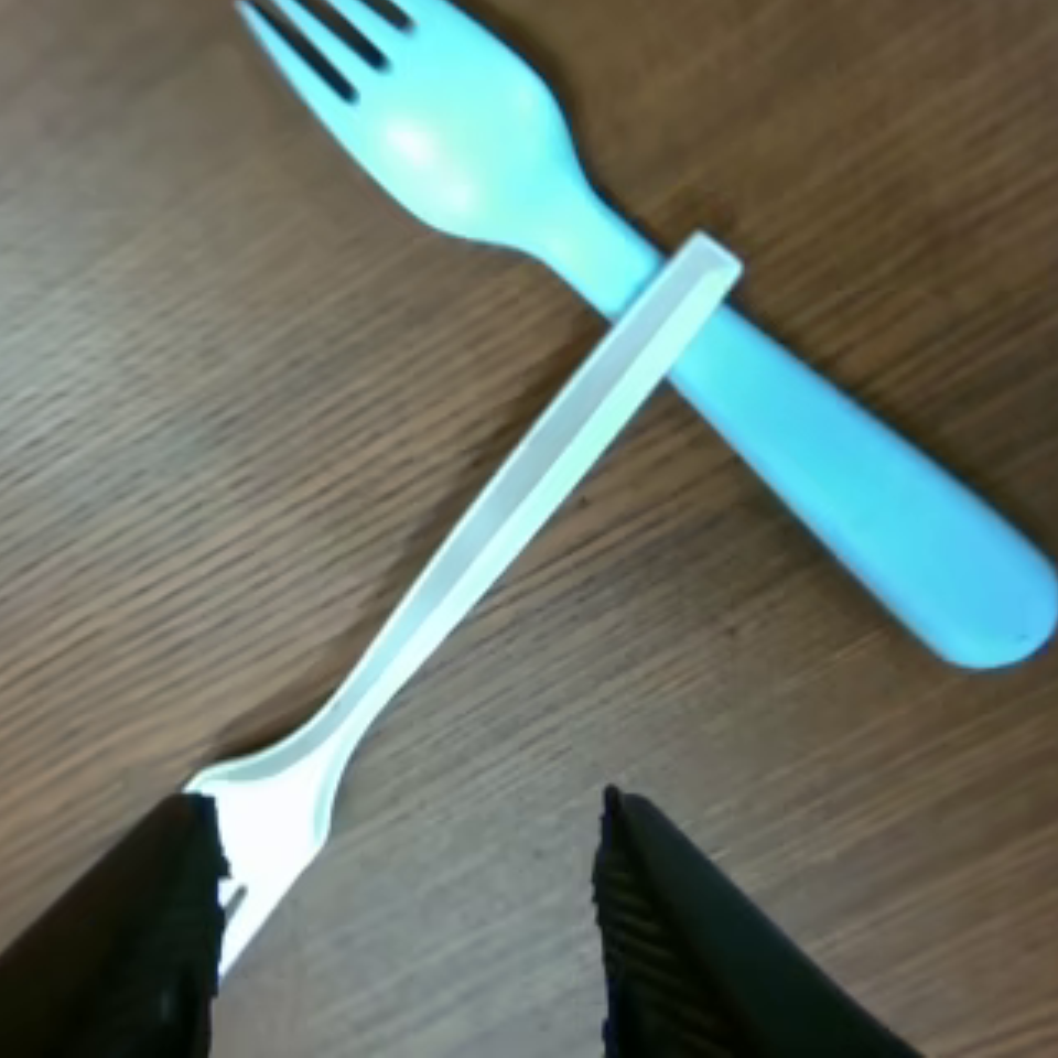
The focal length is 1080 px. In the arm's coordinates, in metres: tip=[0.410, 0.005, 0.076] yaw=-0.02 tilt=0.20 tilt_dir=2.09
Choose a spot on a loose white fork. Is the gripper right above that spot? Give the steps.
Loose white fork: pixel (494, 514)
Where the gripper would land: (463, 525)
Offset right in the image ≈ 0.005 m
Offset up in the image ≈ 0.002 m
Image right, in the arm's axes = (cos(yaw), sin(yaw)) = (cos(-0.02), sin(-0.02)) = (1.000, -0.020)
Image up, in the arm's axes = (-sin(yaw), cos(yaw)) = (0.020, 1.000)
Move = offset right × image right + offset up × image up = 0.005 × (1.000, -0.020) + 0.002 × (0.020, 1.000) = (0.005, 0.002) m
New position = tip + move = (0.410, 0.005) + (0.005, 0.002) = (0.415, 0.007) m
Length of the move = √(0.005² + 0.002²) = 0.005 m
Lined up (within 0.02 m)? 0.005 < 0.02, so yes
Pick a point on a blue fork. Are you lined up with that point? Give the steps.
Blue fork: pixel (785, 421)
Where the gripper would land: (463, 525)
Offset right in the image ≈ 0.049 m
Offset up in the image ≈ 0.020 m
Image right, in the arm's axes = (cos(yaw), sin(yaw)) = (cos(-0.02), sin(-0.02)) = (1.000, -0.020)
Image up, in the arm's axes = (-sin(yaw), cos(yaw)) = (0.020, 1.000)
Move = offset right × image right + offset up × image up = 0.049 × (1.000, -0.020) + 0.020 × (0.020, 1.000) = (0.049, 0.019) m
New position = tip + move = (0.410, 0.005) + (0.049, 0.019) = (0.459, 0.024) m
Length of the move = √(0.049² + 0.019²) = 0.053 m
Lined up (within 0.02 m)? 0.053 ≥ 0.02, so no
